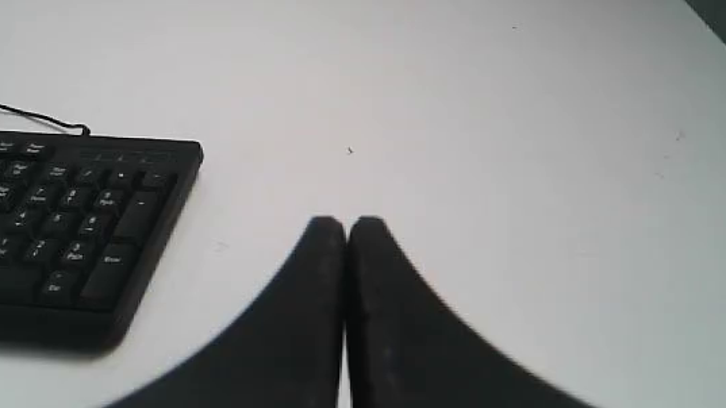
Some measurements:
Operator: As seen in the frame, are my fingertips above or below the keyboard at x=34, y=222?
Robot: Below.
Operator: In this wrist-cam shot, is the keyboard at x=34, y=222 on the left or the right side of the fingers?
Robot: Left.
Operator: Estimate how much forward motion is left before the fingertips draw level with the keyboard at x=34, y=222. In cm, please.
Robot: About 20.2 cm.
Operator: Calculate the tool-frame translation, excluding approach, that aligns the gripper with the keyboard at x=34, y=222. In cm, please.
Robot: Left by 15.4 cm, down by 9.7 cm.
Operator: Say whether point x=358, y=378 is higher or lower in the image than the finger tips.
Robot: Lower.
